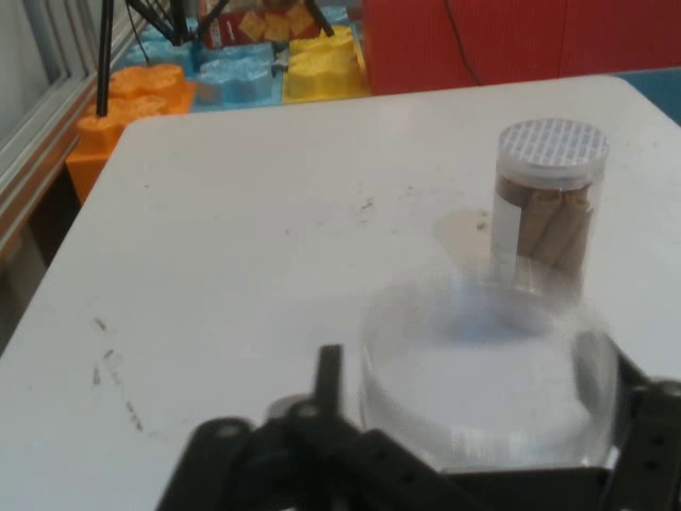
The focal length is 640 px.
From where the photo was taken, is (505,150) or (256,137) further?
(256,137)

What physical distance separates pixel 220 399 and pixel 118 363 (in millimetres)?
80

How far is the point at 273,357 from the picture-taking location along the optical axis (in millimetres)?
414

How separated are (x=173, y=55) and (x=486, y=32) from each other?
20.12 inches

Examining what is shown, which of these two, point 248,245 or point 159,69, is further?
point 159,69

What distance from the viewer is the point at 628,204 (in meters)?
0.538

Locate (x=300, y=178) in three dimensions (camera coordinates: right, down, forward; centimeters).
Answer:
(-4.1, -7.2, 60.9)

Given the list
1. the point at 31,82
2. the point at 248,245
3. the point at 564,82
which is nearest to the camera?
the point at 248,245

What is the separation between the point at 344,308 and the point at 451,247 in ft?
0.357

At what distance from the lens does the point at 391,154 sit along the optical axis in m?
0.639

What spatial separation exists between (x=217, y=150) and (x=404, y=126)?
0.654 feet

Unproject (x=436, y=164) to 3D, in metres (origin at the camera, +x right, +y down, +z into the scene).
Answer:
(0.089, -0.086, 0.617)

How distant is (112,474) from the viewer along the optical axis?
349mm

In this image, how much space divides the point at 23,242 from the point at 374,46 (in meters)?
0.571

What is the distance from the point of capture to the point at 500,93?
0.745 meters

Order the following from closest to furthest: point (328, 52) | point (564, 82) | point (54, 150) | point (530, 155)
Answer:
point (530, 155), point (564, 82), point (54, 150), point (328, 52)

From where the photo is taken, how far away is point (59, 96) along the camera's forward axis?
0.948 meters

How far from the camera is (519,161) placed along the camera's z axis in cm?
37.5

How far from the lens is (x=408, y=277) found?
47.7cm

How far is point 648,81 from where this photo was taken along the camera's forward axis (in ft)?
3.346

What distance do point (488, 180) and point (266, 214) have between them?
20.3 cm

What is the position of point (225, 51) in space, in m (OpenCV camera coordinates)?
(-0.201, -0.342, 1.093)

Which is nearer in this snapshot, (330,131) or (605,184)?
(605,184)
